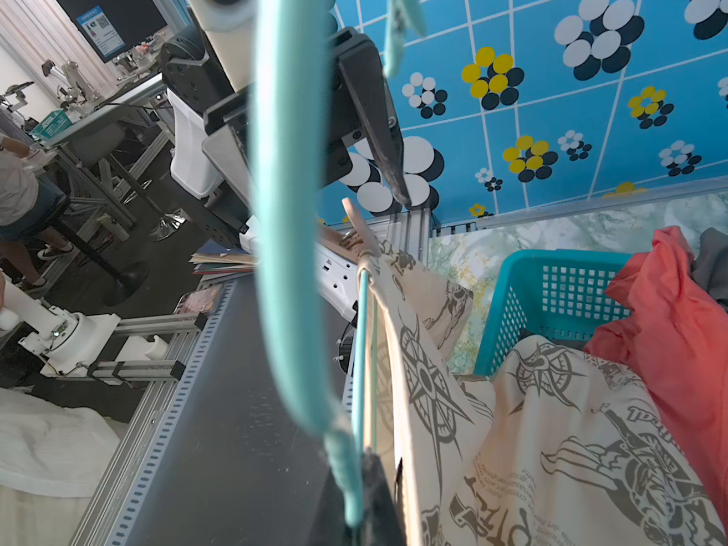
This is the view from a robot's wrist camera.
Please tell me the depth of pixel (455,98) as seen from the camera.
a: 63.8cm b: 42.1cm c: 96.8cm
a
What's the depth of pixel (668,463) in this frame?
a: 18.3cm b: 31.5cm c: 10.6cm
b
Report the point-to-point distance between pixel (303,299) and pixel (668,463).
a: 21.6cm b: 38.2cm
b
i need the depth for pixel (534,376)
a: 27.2cm b: 39.4cm
b
50cm: is pixel (701,180) farther than that from the camera?
a: Yes b: No
a
Next, the distance between pixel (517,504) and pixel (701,180).
a: 18.0cm b: 34.4cm c: 65.7cm
c
Give the depth of pixel (517,504) relative to the camera.
a: 13.8cm b: 132.4cm c: 29.3cm d: 62.3cm
c
